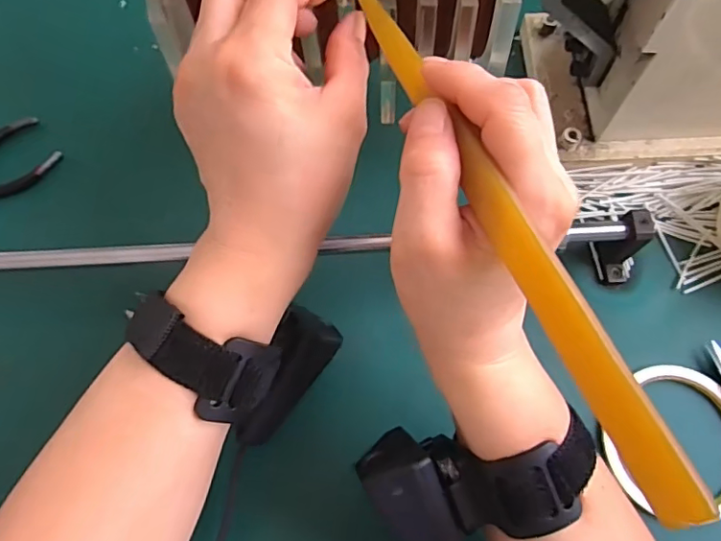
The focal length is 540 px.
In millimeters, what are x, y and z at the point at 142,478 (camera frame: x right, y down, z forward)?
(-83, 79, 217)

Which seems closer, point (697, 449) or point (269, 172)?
point (269, 172)

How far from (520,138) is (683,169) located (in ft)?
0.900

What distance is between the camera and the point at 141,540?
0.223 metres

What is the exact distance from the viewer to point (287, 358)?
273mm

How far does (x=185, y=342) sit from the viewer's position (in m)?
0.218

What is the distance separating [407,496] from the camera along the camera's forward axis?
9.11 inches

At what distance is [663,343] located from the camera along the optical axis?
1.130 feet

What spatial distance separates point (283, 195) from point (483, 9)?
13.5 cm

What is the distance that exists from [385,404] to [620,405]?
0.668ft

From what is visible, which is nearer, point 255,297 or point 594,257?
point 255,297

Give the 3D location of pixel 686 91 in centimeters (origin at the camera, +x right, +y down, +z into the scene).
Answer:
(20.2, -11.0, 31.5)

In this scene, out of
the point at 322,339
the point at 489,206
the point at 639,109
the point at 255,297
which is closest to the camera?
the point at 489,206

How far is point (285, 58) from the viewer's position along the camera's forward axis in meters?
0.203

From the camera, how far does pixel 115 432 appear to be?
0.219 metres

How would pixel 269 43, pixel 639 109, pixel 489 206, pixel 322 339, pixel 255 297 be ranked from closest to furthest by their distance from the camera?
pixel 489 206
pixel 269 43
pixel 255 297
pixel 322 339
pixel 639 109

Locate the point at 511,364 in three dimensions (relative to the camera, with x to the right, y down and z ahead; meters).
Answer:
(0.061, 0.037, 0.213)

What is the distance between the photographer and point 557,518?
217mm

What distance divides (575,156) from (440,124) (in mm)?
224

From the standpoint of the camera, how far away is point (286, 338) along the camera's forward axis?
0.271 metres

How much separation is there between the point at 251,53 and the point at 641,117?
0.274 metres

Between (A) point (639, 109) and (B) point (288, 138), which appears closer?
(B) point (288, 138)

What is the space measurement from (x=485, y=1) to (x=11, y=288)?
342 millimetres
